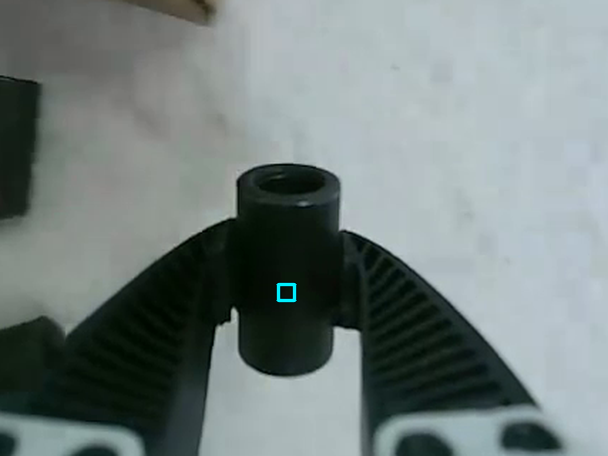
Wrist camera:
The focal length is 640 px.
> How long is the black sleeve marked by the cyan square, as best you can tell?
1.6 inches
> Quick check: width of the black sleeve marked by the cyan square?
0.8 inches
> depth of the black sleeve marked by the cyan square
4.5 inches
